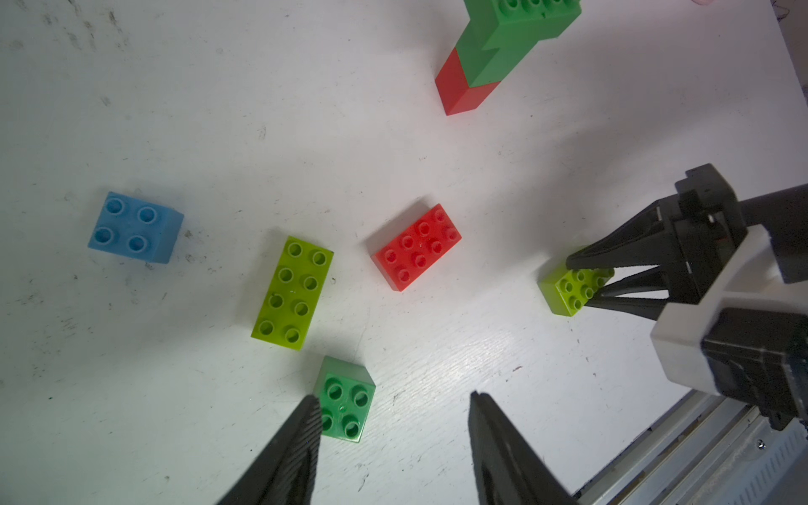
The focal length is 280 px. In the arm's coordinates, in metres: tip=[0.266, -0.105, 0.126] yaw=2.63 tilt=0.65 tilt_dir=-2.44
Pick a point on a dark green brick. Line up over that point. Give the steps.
Dark green brick: at (345, 401)
Where the gripper would land: (358, 344)
Error right in the picture ≈ -0.011 m
Error up in the picture ≈ -0.022 m
Picture right, in the arm's axes = (cos(yaw), sin(yaw)) = (cos(2.63), sin(2.63)) = (-0.872, 0.490)
Picture up, in the arm's axes = (-sin(yaw), cos(yaw)) = (-0.490, -0.872)
Move = error right * picture right + error up * picture up = -0.011 * (-0.872, 0.490) + (-0.022) * (-0.490, -0.872) = (0.020, 0.014) m
Goal = tip + move = (0.266, -0.105) + (0.020, 0.014) = (0.286, -0.091) m
Length of the move = sqrt(0.020^2 + 0.014^2) = 0.024 m
Lined up to begin with (within 0.02 m)? 0.024 >= 0.02, so no
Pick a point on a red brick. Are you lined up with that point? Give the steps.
Red brick: at (416, 247)
Where the gripper would land: (358, 344)
Error right in the picture ≈ 0.039 m
Error up in the picture ≈ 0.065 m
Picture right, in the arm's axes = (cos(yaw), sin(yaw)) = (cos(2.63), sin(2.63)) = (-0.872, 0.490)
Picture up, in the arm's axes = (-sin(yaw), cos(yaw)) = (-0.490, -0.872)
Move = error right * picture right + error up * picture up = 0.039 * (-0.872, 0.490) + 0.065 * (-0.490, -0.872) = (-0.066, -0.038) m
Goal = tip + move = (0.266, -0.105) + (-0.066, -0.038) = (0.200, -0.143) m
Length of the move = sqrt((-0.066)^2 + (-0.038)^2) = 0.076 m
Lined up (within 0.02 m)? 0.076 >= 0.02, so no
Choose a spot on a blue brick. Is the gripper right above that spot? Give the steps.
Blue brick: at (136, 227)
Where the gripper would land: (358, 344)
Error right in the picture ≈ -0.130 m
Error up in the picture ≈ 0.072 m
Picture right, in the arm's axes = (cos(yaw), sin(yaw)) = (cos(2.63), sin(2.63)) = (-0.872, 0.490)
Picture up, in the arm's axes = (-sin(yaw), cos(yaw)) = (-0.490, -0.872)
Move = error right * picture right + error up * picture up = -0.130 * (-0.872, 0.490) + 0.072 * (-0.490, -0.872) = (0.078, -0.126) m
Goal = tip + move = (0.266, -0.105) + (0.078, -0.126) = (0.344, -0.231) m
Length of the move = sqrt(0.078^2 + (-0.126)^2) = 0.148 m
Lined up (within 0.02 m)? 0.148 >= 0.02, so no
